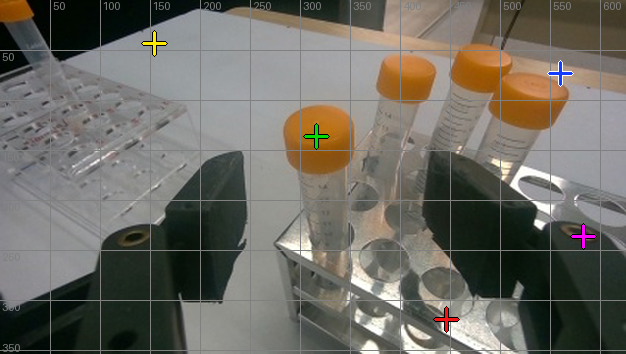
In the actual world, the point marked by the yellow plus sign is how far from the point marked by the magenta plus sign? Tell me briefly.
approx 0.533 m
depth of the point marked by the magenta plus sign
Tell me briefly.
The camera is 0.065 m from the point marked by the magenta plus sign.
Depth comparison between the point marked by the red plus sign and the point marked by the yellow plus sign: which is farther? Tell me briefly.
Probably the point marked by the yellow plus sign.
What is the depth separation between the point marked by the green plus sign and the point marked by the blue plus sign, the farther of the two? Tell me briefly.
By about 0.326 m.
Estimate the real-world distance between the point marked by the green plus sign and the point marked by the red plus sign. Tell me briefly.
Roughly 0.073 m.
